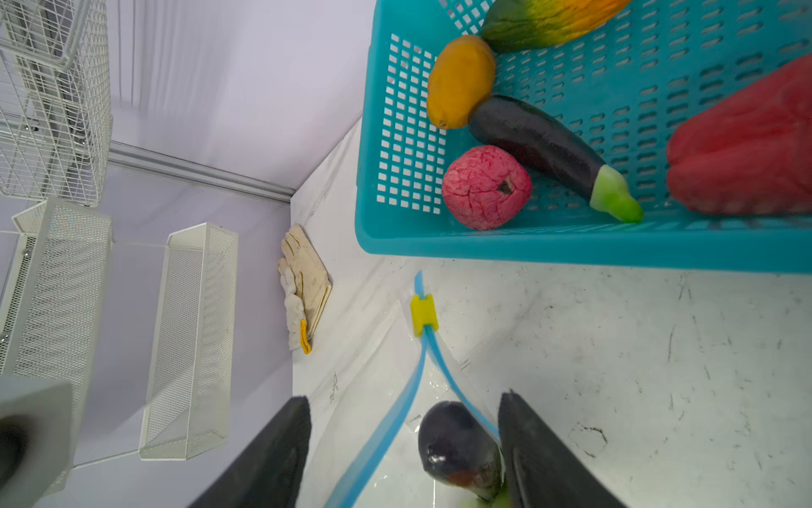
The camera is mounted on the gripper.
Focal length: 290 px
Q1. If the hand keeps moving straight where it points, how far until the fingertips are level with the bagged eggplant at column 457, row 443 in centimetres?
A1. ~2.6cm

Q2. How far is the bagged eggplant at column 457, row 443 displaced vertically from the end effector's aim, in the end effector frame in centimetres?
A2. 6.3cm down

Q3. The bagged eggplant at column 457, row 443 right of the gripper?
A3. Yep

